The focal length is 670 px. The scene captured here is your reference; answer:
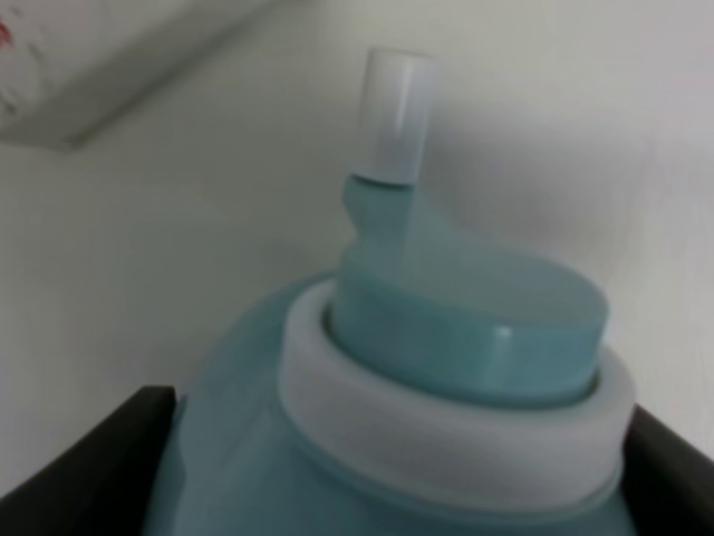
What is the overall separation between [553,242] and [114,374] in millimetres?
112

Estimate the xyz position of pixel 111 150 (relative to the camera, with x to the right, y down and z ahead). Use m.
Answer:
(-0.057, -0.029, 0.159)

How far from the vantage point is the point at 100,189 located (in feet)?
0.530

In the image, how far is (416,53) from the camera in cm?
14.7

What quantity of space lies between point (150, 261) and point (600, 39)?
0.371ft

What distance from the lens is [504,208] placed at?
15.0cm

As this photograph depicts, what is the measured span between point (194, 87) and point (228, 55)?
11 mm

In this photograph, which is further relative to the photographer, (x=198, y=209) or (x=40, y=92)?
(x=198, y=209)

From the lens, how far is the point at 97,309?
0.168 meters

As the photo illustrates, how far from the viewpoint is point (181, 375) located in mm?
168

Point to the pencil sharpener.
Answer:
(446,367)

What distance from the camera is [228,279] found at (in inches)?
6.34

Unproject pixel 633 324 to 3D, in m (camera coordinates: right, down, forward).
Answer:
(0.062, 0.012, 0.152)

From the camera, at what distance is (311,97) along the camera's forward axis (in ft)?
0.494

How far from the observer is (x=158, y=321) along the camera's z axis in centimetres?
16.6

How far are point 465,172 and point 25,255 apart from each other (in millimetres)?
109

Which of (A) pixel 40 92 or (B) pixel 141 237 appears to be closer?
(A) pixel 40 92

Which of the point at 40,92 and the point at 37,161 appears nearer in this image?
the point at 40,92
